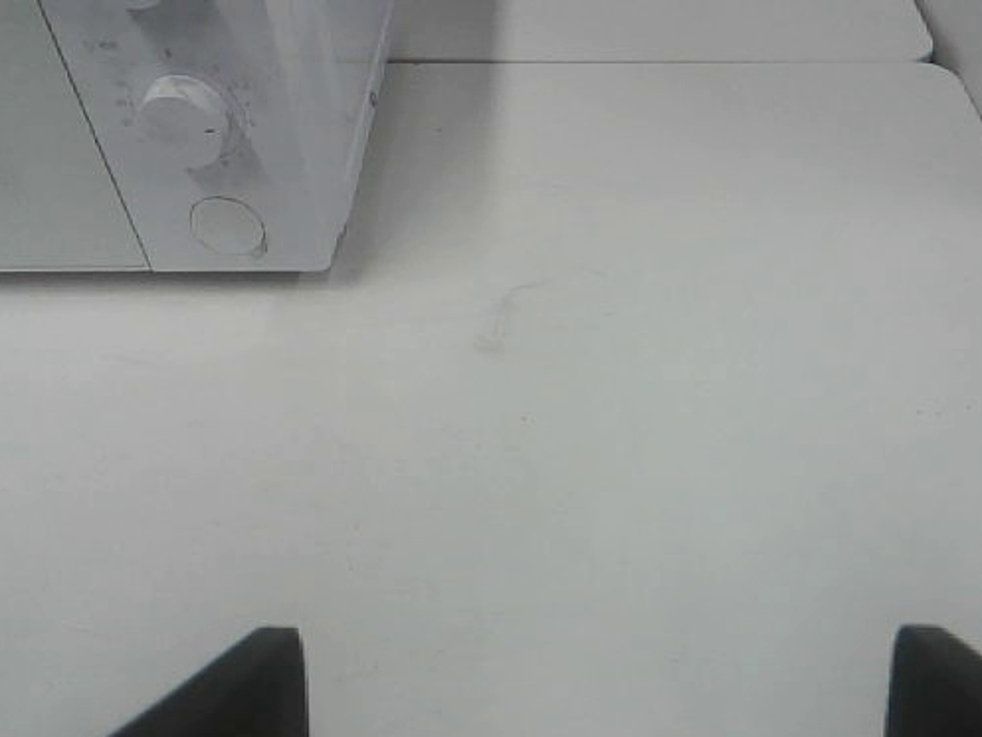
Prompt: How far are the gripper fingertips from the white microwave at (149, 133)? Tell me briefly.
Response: Around 0.407 metres to the white microwave.

